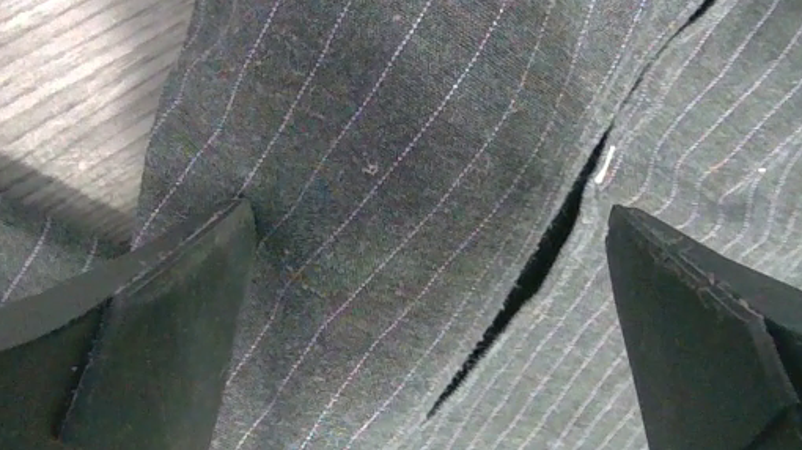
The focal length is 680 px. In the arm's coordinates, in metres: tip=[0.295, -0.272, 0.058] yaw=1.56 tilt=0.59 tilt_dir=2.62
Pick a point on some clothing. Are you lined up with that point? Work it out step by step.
Clothing: at (436, 36)
Spot straight below the gripper: (425, 217)
Offset right in the image ≈ 0.001 m
Offset up in the image ≈ 0.042 m
Image right, in the arm's axes = (cos(yaw), sin(yaw)) = (cos(1.56), sin(1.56)) = (0.011, 1.000)
Image up, in the arm's axes = (-sin(yaw), cos(yaw)) = (-1.000, 0.011)
Move = offset right × image right + offset up × image up = 0.001 × (0.011, 1.000) + 0.042 × (-1.000, 0.011) = (-0.042, 0.001) m
New position = tip + move = (0.295, -0.272) + (-0.042, 0.001) = (0.253, -0.271) m
Length of the move = √((-0.042)² + 0.001²) = 0.042 m
Lined up (within 0.02 m)? 0.042 ≥ 0.02, so no
